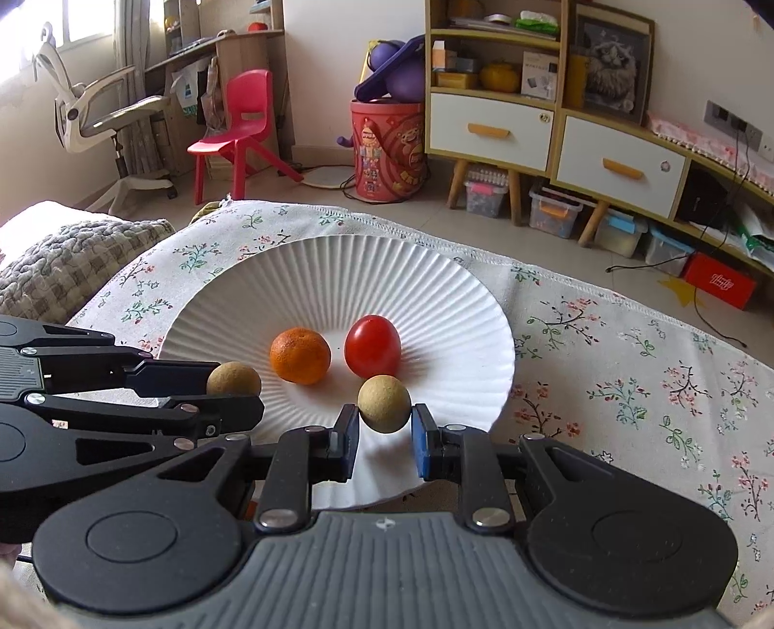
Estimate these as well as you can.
What does the orange fruit @ (299, 354) measure across? I need it in centimeters.

3.6

how far is it the white ribbed plate @ (323, 282) to the red tomato @ (372, 346)
I need it in centimeters.

8.3

